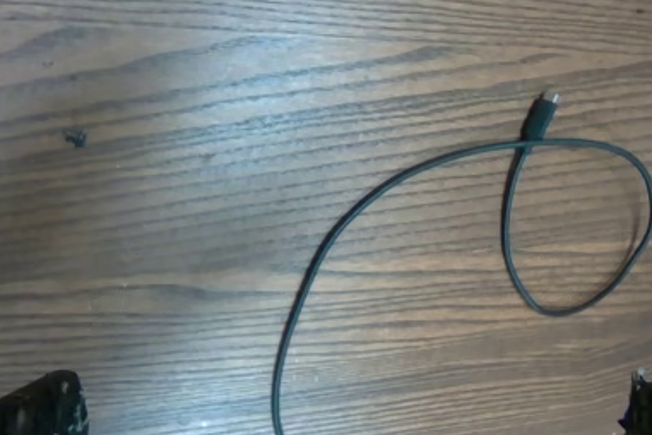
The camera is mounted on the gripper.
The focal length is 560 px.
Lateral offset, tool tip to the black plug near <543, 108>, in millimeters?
108 millimeters to the right.
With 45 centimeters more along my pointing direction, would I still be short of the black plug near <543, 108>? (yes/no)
no
